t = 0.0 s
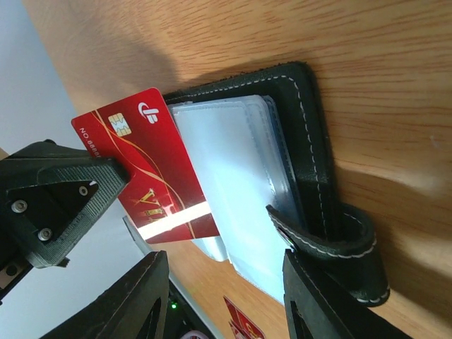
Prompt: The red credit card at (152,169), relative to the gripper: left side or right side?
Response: Confirmed: left.

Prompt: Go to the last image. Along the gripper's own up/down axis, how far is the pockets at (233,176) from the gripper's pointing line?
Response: 0.9 inches up in the wrist view.

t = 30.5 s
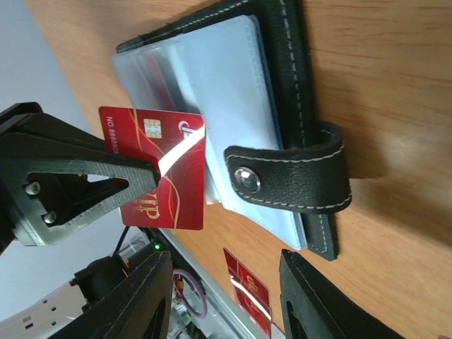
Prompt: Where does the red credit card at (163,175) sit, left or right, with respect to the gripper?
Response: It's left for the red credit card at (163,175).

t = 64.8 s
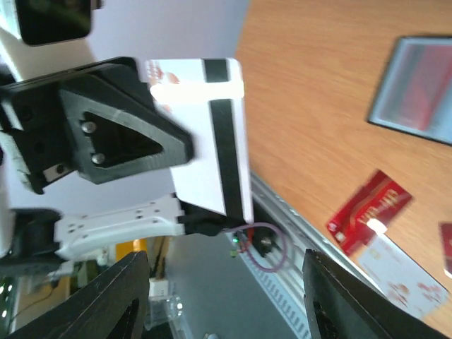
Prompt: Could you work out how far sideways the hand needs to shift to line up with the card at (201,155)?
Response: Approximately 0.5 inches to the left.

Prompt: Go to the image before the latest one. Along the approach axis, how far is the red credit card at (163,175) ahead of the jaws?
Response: The red credit card at (163,175): 2.8 inches.

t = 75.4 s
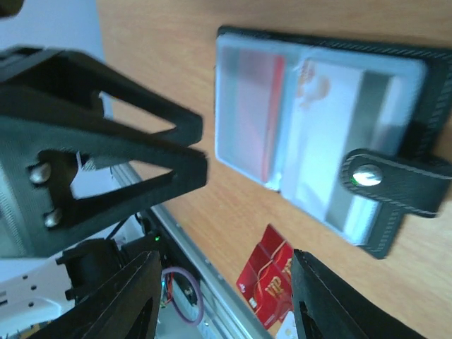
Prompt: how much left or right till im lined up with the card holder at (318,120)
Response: My estimate is 1.9 inches to the right.

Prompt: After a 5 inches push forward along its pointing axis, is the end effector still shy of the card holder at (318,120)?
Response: No.

